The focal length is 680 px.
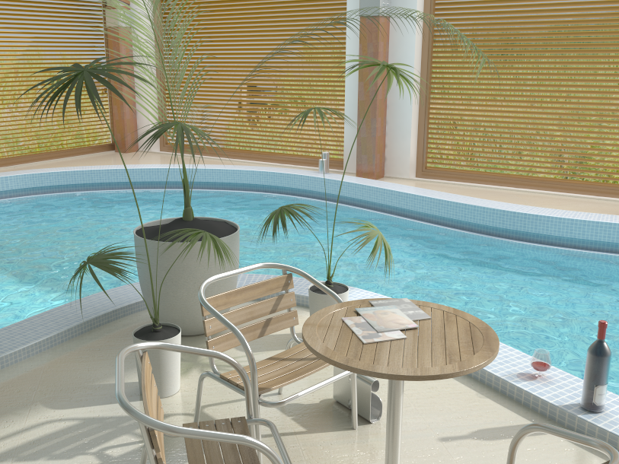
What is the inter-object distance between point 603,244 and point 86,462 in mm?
5797

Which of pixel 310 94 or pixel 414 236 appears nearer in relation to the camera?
pixel 414 236

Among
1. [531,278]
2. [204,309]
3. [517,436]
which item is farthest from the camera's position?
[531,278]

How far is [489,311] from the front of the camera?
5366 mm

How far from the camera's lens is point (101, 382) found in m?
3.57

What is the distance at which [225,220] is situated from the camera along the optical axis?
174 inches

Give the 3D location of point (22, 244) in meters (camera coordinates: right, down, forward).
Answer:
(-3.08, 0.13, 7.12)

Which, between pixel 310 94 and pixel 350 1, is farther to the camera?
pixel 310 94

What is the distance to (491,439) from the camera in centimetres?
311

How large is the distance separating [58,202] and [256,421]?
7.47 meters

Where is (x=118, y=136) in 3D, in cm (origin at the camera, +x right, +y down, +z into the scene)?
(-346, -173, 1208)

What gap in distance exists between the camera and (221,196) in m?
9.63

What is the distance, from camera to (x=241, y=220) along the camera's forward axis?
325 inches

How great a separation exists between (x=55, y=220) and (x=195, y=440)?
6456 mm

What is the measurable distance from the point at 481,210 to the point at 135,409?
618 centimetres

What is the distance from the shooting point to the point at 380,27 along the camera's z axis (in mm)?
8984

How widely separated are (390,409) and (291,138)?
346 inches

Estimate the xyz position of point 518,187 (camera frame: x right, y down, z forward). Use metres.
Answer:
(2.73, -0.58, 8.97)

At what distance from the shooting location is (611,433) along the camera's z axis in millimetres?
3033

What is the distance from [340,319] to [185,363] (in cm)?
153

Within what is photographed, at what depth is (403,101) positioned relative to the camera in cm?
933

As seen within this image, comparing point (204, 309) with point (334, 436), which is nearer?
point (204, 309)

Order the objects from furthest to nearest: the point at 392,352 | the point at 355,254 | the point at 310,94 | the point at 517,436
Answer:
1. the point at 310,94
2. the point at 355,254
3. the point at 392,352
4. the point at 517,436
